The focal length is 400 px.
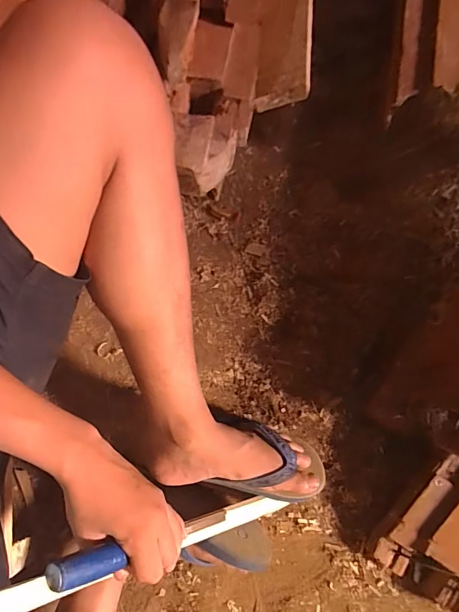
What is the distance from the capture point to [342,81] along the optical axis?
0.87 m

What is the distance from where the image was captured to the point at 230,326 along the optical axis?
64.3cm

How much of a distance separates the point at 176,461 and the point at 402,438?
1.086ft

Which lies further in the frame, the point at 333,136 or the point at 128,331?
the point at 333,136

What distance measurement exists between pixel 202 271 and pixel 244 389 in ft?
0.68

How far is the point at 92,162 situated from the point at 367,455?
520 mm

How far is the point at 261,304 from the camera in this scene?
0.66 meters

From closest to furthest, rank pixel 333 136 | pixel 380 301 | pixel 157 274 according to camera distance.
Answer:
pixel 157 274 < pixel 380 301 < pixel 333 136

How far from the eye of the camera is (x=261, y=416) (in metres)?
0.59

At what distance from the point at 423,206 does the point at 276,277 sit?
0.29m

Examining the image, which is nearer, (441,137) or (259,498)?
(259,498)

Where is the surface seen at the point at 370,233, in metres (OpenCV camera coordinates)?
(0.230, -0.109, 0.718)

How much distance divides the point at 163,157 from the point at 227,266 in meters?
0.37

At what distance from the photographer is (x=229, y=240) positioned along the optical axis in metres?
0.70

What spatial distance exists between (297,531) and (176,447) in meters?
0.23

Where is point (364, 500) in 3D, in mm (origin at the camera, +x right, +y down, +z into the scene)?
(195, 284, 547)

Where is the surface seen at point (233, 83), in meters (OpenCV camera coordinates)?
(0.001, -0.265, 0.557)

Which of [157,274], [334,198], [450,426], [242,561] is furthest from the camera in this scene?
[334,198]

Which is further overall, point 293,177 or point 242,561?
point 293,177

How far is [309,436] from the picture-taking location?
57.7 cm

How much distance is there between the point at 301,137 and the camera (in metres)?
0.81

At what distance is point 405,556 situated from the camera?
487 mm

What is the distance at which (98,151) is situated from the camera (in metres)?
0.30
